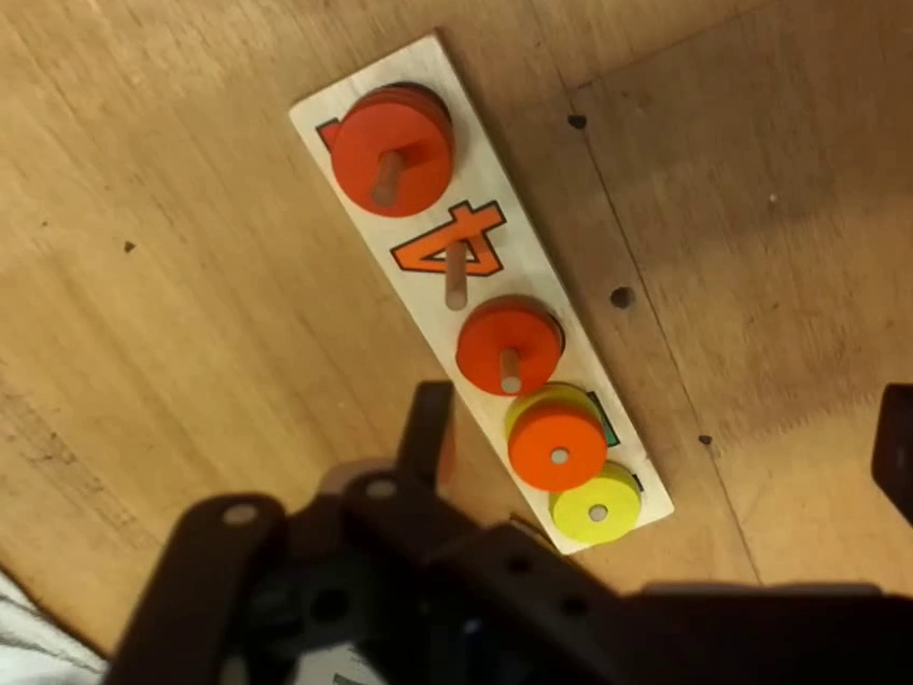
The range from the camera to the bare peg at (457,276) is 26 centimetres.
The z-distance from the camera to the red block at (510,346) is 28 centimetres.
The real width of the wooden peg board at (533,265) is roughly 6 centimetres.
